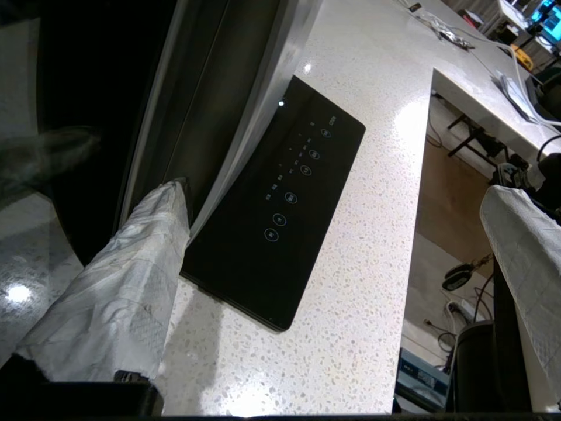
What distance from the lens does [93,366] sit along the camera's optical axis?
7.1 centimetres

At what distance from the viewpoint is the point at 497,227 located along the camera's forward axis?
0.347 feet

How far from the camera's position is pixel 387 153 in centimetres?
48.6

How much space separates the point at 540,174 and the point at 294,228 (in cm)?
54.1

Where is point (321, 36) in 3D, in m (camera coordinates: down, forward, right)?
(-0.269, 0.589, 0.065)

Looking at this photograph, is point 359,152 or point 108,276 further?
point 359,152

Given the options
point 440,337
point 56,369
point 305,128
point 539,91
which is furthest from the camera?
point 440,337

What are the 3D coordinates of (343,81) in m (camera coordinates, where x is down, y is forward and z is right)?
(-0.184, 0.542, 0.092)

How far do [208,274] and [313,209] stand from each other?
12.6cm

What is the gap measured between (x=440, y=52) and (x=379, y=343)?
2.416 feet

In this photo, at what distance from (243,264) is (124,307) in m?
0.21

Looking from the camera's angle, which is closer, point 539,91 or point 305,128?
point 305,128

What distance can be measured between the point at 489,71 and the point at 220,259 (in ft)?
3.07

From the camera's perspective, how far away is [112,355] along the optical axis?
0.239ft

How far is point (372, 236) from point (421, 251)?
4.471 ft

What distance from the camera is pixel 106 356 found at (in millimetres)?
72

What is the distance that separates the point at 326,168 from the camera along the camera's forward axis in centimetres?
39.9

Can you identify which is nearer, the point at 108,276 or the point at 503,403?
the point at 108,276

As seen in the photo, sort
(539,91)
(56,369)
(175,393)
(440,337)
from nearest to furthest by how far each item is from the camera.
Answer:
1. (56,369)
2. (175,393)
3. (539,91)
4. (440,337)

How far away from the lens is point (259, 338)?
264 millimetres

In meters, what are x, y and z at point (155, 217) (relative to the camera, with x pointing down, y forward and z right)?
(0.002, 0.107, -0.034)

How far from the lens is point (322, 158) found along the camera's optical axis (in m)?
0.41

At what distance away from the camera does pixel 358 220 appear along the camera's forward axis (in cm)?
38.3
